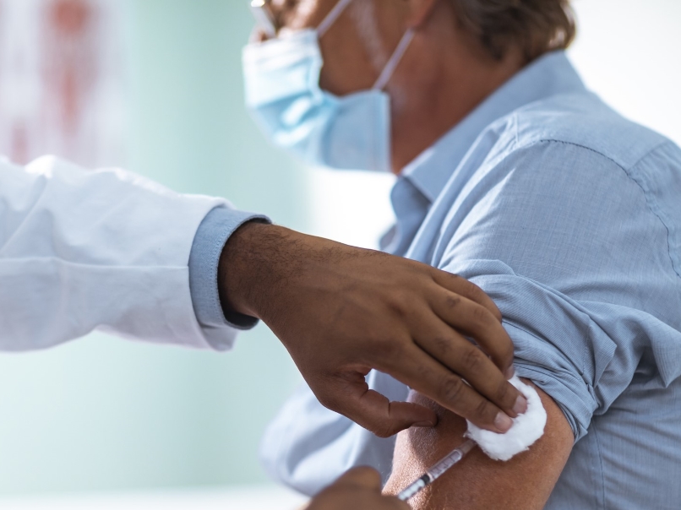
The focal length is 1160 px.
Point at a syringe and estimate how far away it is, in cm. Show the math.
Pixel: (436, 470)
Edges: (399, 498), (474, 441)
Size in the image = √((474 - 399)² + (498 - 441)²) = 94 px
Physical size ≈ 7.6 cm
Distance from the camera = focal length · physical size / size in the image = 1160 · 7.6 / 94 = 93.8 cm
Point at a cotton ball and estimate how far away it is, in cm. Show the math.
Pixel: (517, 430)
Edges: (486, 453), (542, 402)
Size in the image = √((542 - 486)² + (453 - 402)²) = 76 px
Physical size ≈ 5.9 cm
Distance from the camera = focal length · physical size / size in the image = 1160 · 5.9 / 76 = 90.1 cm
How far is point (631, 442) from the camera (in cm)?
96.9
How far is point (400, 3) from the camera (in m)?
1.330
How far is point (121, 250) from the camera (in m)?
1.142
